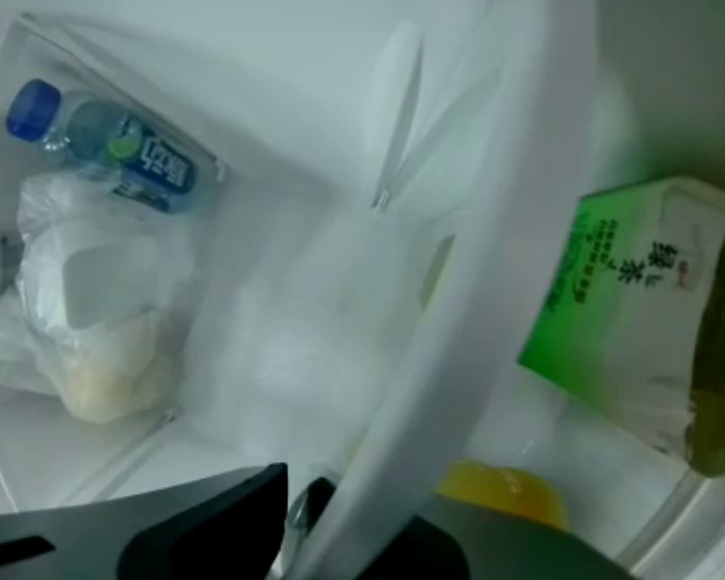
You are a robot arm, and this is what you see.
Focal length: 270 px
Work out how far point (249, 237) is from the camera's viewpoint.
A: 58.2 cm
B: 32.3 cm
B
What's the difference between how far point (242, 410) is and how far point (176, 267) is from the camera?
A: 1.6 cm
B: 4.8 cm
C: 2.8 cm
B
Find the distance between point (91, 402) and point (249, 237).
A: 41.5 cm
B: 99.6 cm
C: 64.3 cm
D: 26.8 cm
D
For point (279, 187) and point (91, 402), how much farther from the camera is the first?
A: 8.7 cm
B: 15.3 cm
B
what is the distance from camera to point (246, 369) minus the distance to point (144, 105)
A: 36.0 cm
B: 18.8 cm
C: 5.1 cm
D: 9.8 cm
B
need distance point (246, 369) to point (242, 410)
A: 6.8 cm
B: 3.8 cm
A
